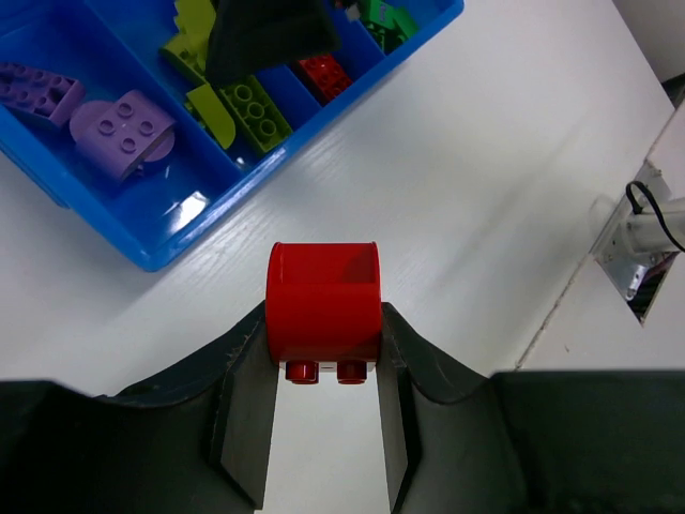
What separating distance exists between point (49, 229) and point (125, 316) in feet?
0.253

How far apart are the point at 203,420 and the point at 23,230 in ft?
0.949

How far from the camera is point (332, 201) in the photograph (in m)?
0.378

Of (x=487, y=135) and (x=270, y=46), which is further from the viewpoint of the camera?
(x=487, y=135)

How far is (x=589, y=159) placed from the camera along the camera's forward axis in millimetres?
545

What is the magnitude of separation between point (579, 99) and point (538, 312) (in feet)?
0.974

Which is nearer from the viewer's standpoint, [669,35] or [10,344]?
[10,344]

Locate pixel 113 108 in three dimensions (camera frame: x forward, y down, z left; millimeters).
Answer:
(267, -96, 150)

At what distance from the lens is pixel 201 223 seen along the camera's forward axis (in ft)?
0.819

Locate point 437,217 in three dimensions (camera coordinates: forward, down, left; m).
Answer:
(0.426, -0.040, -0.092)

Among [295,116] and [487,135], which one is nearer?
[295,116]

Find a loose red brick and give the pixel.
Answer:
(324, 73)

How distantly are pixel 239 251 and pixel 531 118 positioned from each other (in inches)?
15.32

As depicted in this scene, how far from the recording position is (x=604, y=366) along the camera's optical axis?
0.505 m

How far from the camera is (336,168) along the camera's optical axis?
384mm

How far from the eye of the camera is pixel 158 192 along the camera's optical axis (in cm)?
31.1

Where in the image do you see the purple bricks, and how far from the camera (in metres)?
(112, 123), 0.261 metres

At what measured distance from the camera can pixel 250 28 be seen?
218 mm

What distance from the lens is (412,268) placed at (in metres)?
0.407
